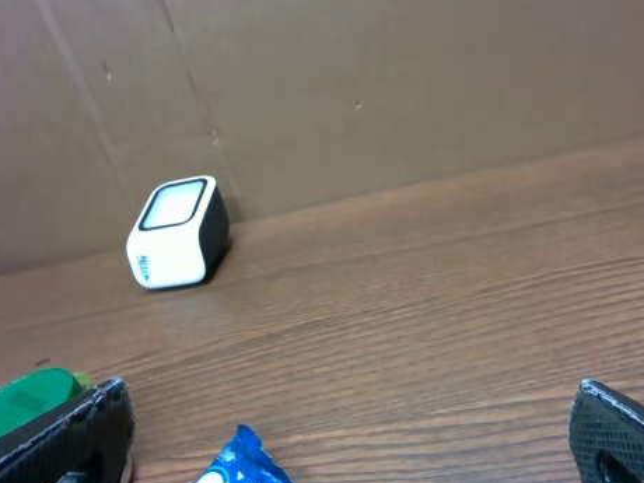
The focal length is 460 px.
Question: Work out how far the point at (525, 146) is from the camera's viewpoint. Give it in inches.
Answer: 22.9 in

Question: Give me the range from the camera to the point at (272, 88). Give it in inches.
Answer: 22.5 in

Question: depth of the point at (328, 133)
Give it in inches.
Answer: 23.3 in

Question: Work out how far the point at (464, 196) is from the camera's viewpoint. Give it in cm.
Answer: 54.3 cm

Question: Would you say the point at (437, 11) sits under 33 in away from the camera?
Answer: Yes

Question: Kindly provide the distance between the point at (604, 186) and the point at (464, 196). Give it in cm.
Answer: 15.1 cm

